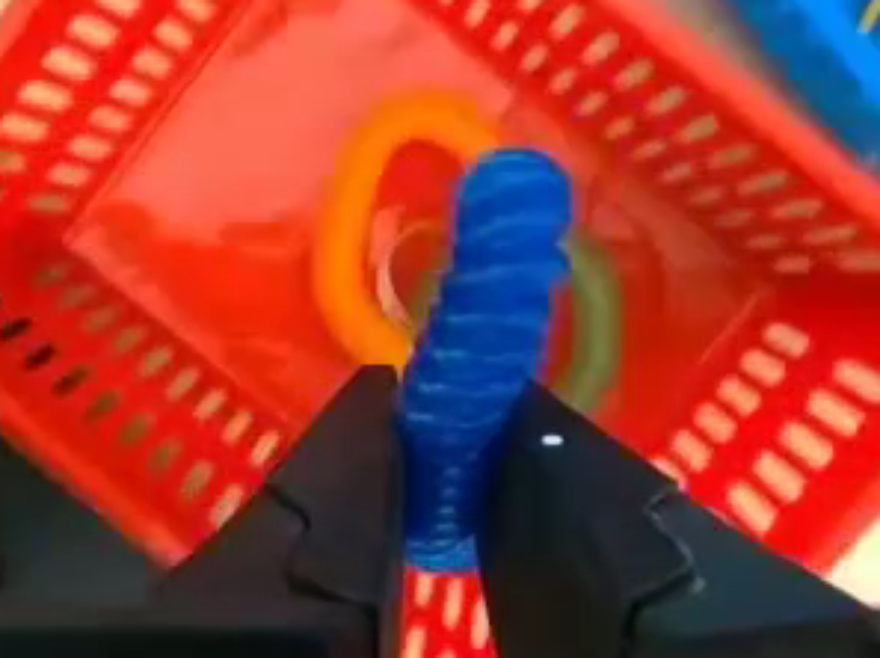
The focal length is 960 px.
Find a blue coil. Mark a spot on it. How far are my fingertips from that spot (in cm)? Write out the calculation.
Where the fingertips would meet: pixel (432, 411), depth ≈ 11.0 cm
Blue coil: pixel (484, 339), depth ≈ 8.3 cm
Ahead = object depth − fingertip depth = 8.3 − 11.0 = -2.7 cm
Right of the fingertips ≈ 0.2 cm
Down from the fingertips ≈ -1.1 cm
Straight-line distance = √(ahead² + right² + down²) = √((-2.7)² + 0.2² + (-1.1)²) = 2.9 cm
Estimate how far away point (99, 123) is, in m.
0.190
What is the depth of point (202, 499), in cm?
16.8
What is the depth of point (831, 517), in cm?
14.7
